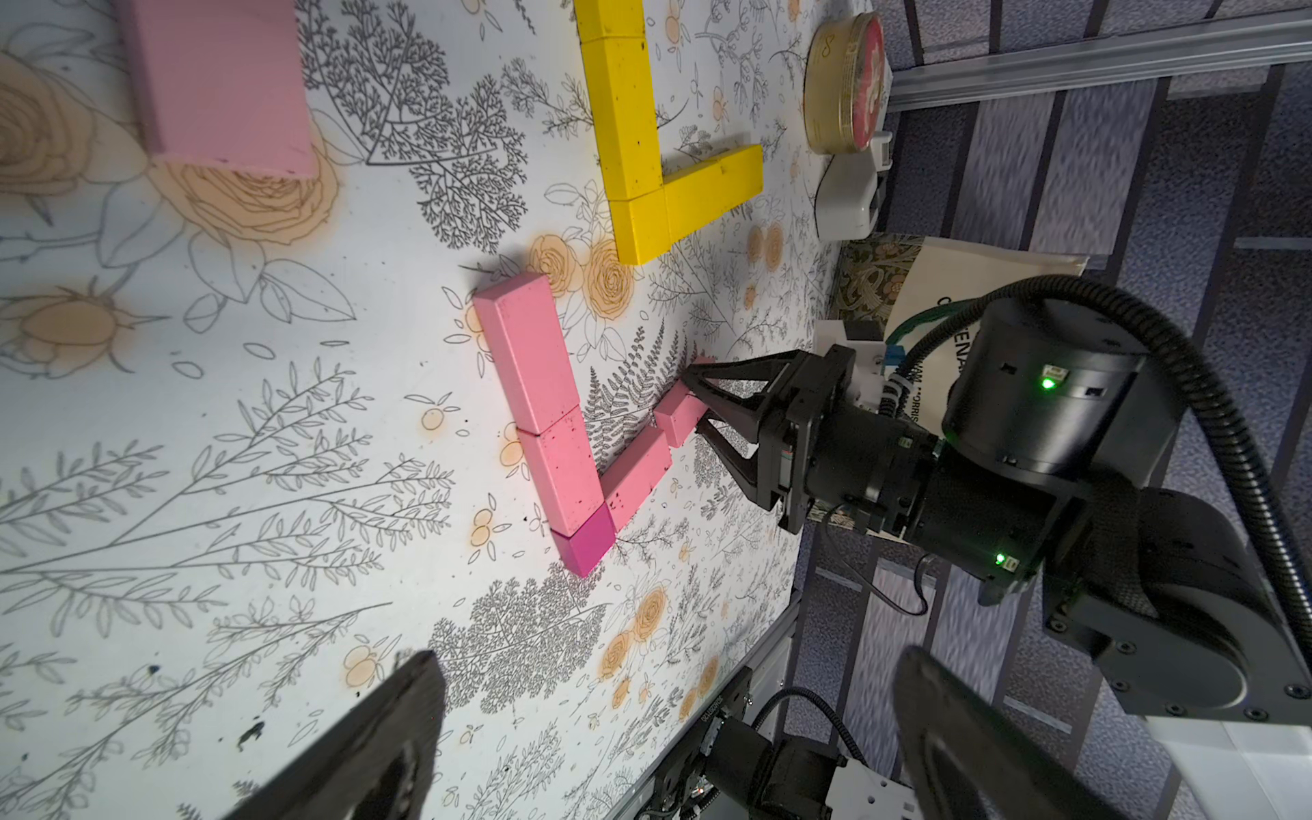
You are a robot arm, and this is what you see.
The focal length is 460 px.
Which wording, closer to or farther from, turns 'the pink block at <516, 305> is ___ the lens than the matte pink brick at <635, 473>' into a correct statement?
closer to

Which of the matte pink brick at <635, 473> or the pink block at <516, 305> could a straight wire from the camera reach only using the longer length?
the matte pink brick

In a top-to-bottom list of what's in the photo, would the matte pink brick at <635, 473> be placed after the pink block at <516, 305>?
yes

